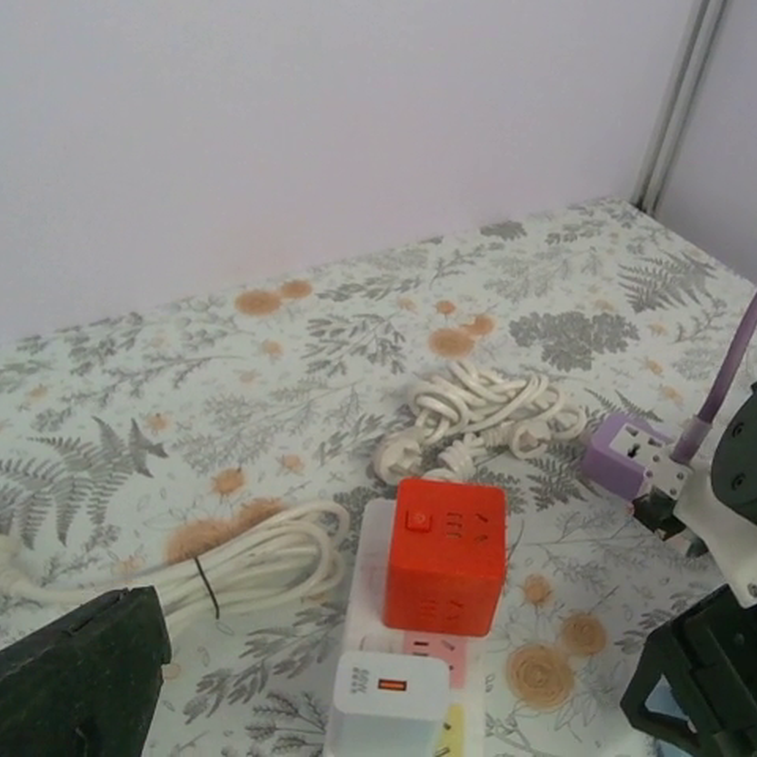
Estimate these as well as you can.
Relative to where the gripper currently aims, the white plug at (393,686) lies 3.5 cm to the left and 17.9 cm down.
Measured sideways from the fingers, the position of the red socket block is 1.2 cm to the left.
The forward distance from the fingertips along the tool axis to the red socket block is 21.2 cm.
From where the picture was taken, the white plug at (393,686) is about 30.0 cm away.
